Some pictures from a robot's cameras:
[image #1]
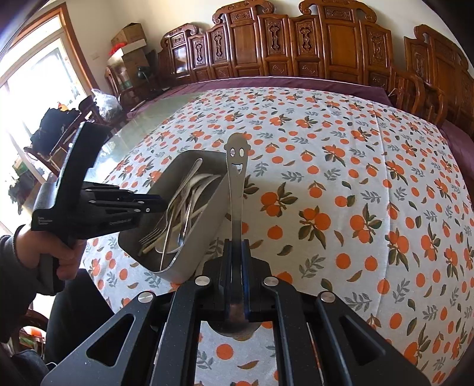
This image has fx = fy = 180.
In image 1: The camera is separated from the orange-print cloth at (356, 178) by twenty-six centimetres.
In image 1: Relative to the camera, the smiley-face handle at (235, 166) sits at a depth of thirteen centimetres.
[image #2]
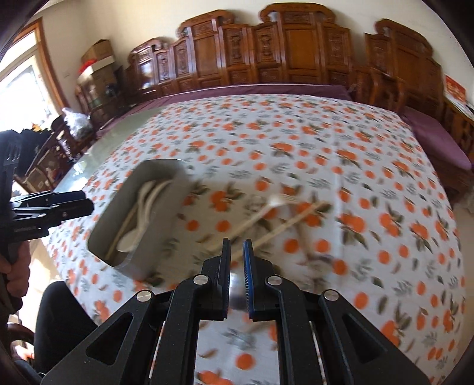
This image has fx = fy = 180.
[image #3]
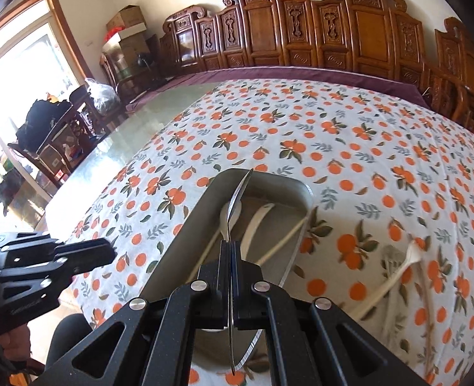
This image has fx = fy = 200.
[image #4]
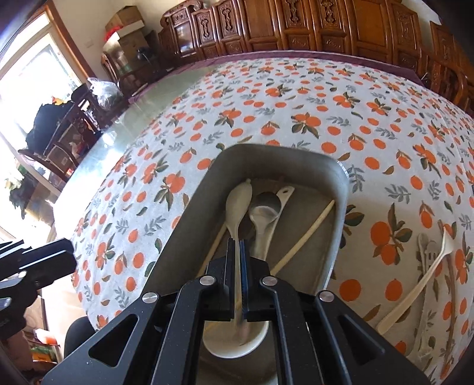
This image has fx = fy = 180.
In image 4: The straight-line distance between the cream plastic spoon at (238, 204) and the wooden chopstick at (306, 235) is seven centimetres.
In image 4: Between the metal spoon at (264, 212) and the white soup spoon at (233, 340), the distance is eleven centimetres.
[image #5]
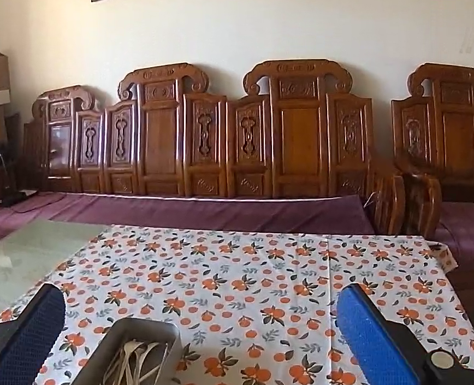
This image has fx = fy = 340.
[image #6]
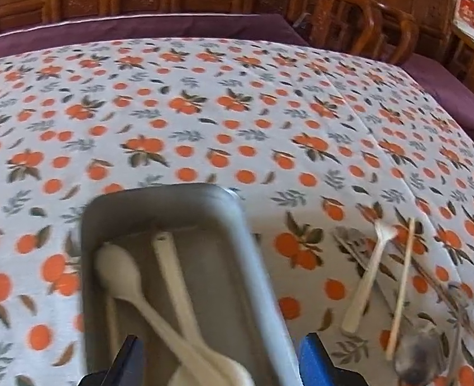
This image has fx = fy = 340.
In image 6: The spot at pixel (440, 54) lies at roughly one hundred thirty-seven centimetres from the camera.
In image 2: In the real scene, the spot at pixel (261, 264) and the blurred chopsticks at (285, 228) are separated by fifteen centimetres, point to point.
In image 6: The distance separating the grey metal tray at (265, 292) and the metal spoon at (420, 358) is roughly fifteen centimetres.
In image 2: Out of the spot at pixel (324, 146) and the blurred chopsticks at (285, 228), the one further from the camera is the spot at pixel (324, 146).
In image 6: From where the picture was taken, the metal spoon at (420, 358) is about twenty-three centimetres away.
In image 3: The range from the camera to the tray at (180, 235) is twenty centimetres.
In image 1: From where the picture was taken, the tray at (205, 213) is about twenty-three centimetres away.
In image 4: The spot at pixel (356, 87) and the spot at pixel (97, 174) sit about sixty-six centimetres from each other.
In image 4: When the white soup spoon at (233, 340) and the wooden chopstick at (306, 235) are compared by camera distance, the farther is the wooden chopstick.
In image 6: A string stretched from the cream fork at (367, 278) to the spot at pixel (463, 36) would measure one hundred fifty-nine centimetres.
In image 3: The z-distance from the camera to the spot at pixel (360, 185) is twenty-five centimetres.
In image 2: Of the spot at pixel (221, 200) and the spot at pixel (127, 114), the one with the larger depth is the spot at pixel (127, 114).
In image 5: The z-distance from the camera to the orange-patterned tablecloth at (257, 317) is sixty-two centimetres.
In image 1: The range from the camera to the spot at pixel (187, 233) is twenty-six centimetres.
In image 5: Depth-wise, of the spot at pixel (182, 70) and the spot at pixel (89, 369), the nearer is the spot at pixel (89, 369).
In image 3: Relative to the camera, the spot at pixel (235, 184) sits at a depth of twenty-six centimetres.
